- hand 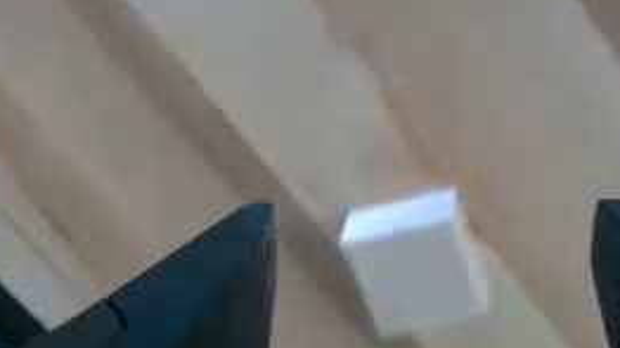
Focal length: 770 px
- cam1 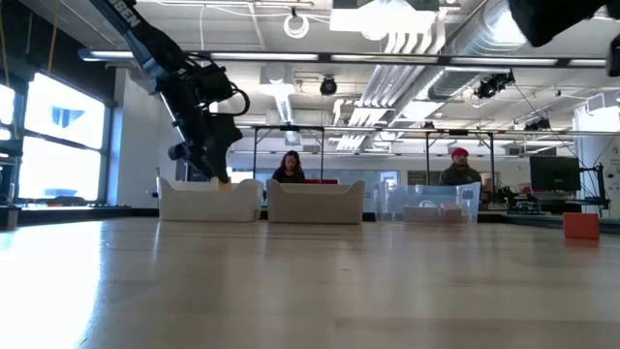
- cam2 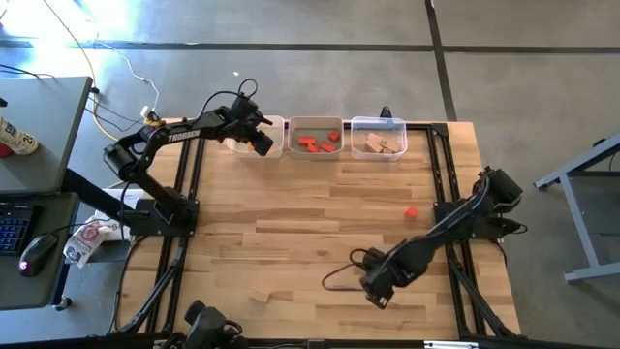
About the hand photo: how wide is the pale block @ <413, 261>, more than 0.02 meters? yes
